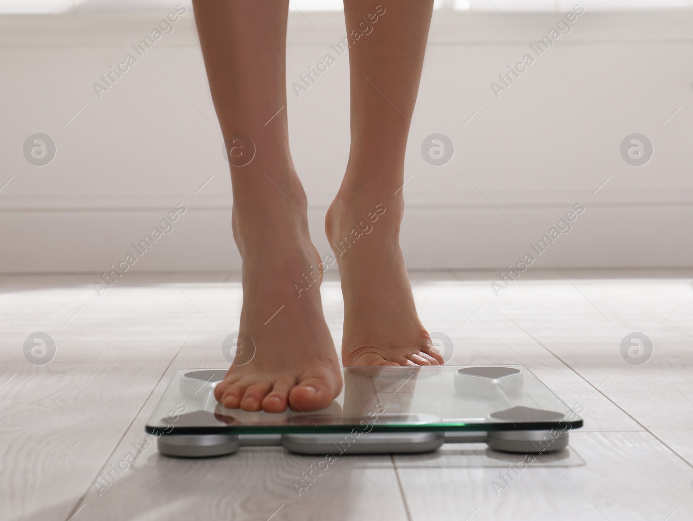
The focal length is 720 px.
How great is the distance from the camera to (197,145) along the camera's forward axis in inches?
87.0

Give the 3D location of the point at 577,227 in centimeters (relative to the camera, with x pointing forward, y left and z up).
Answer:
(224, -72, 10)

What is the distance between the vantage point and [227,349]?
1031 mm

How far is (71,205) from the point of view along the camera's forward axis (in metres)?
2.19

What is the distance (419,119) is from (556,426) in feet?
5.77

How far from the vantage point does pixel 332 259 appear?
7.03ft

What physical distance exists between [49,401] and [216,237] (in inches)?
58.3

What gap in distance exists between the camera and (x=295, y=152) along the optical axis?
2251mm

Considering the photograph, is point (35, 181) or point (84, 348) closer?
point (84, 348)

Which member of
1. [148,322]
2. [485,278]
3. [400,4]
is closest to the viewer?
[400,4]

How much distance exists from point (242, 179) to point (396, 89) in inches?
10.2

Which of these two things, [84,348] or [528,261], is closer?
[84,348]

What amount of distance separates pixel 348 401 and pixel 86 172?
1796 mm

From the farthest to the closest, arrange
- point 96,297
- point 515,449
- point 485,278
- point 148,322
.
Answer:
point 485,278 > point 96,297 > point 148,322 > point 515,449

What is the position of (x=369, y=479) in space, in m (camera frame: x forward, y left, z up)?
(0.52, -0.02, -0.16)

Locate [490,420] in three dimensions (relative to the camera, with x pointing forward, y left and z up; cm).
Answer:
(57, -11, -13)

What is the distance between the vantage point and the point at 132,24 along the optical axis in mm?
2235

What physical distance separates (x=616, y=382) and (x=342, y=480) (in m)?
0.44

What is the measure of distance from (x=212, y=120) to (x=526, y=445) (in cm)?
181

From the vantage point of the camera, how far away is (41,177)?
2175 millimetres

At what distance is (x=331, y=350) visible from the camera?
0.71 m

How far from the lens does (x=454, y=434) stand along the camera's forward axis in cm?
60

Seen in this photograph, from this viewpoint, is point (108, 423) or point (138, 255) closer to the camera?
point (108, 423)
